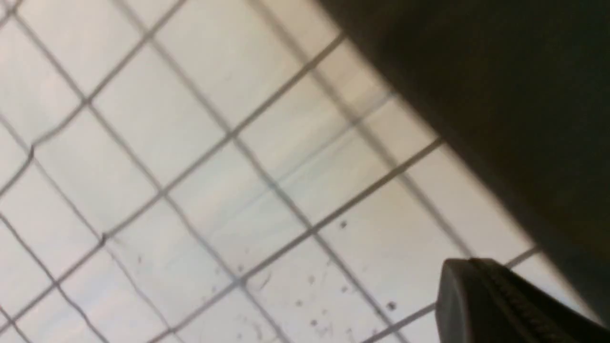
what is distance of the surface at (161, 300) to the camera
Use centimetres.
19.1 cm
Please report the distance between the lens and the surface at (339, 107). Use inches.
5.9 in
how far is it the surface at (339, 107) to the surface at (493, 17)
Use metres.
0.055 m
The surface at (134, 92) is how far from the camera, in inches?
6.8 in
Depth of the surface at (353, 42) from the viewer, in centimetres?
14.5 cm
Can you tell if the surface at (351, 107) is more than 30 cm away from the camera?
nope
